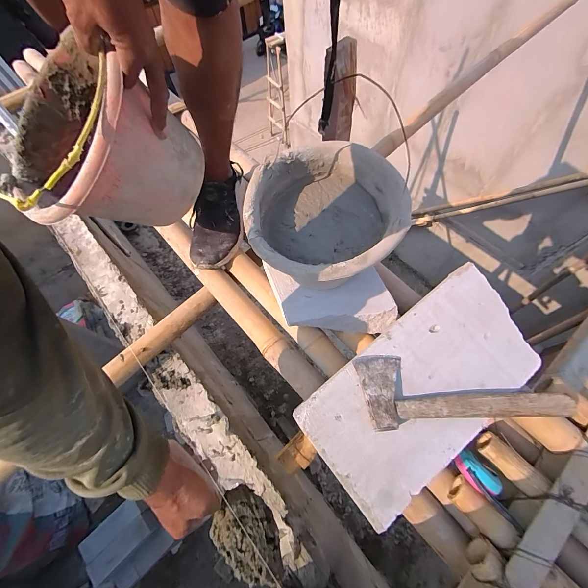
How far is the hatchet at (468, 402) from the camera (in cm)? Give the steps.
Edges: (363, 395), (569, 395)
Physical size ≈ 32.2 cm
Size in pixels = 569 − 363 = 206 px
Focal length ≈ 280 px
Depth = focal length × physical size / size in pixels = 280 × 32.2 / 206 = 43.8 cm
